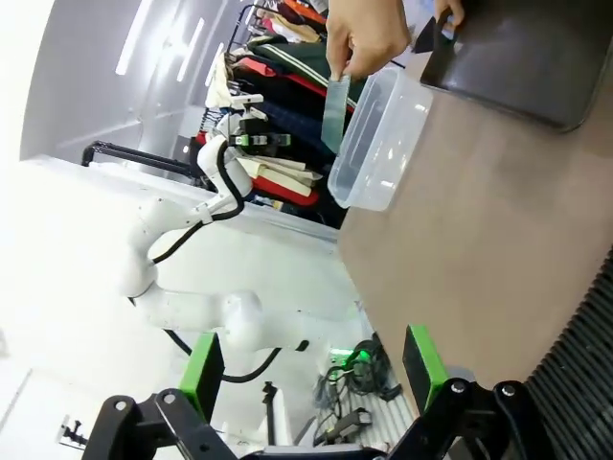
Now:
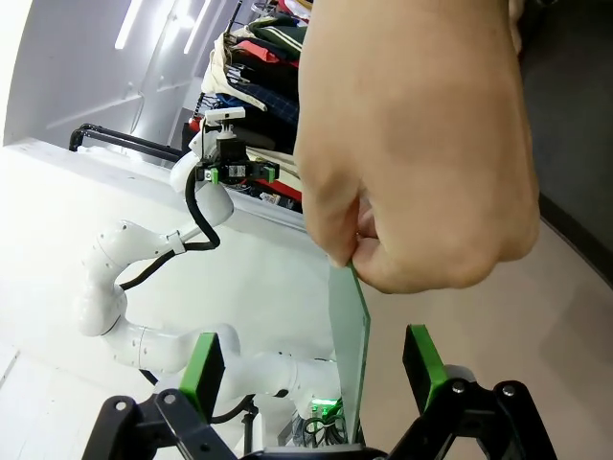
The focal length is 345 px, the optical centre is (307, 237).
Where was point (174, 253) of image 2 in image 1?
[203, 223]
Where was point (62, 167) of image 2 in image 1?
[79, 177]
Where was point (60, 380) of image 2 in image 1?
[73, 396]
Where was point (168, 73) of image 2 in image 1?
[164, 100]
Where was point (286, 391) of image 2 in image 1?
[307, 342]
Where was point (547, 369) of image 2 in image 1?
[511, 218]
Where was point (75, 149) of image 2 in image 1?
[87, 165]
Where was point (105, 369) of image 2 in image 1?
[118, 381]
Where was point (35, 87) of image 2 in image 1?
[48, 107]
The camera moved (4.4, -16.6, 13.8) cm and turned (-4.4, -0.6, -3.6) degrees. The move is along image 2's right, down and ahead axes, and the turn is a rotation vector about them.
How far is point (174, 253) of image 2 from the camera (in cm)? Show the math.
In image 1: (203, 223)
Lens distortion: too large to triangulate
Estimated depth ≈ 79.1 cm
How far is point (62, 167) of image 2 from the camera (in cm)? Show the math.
In image 1: (79, 177)
Lens distortion: too large to triangulate
Estimated depth ≈ 154.9 cm
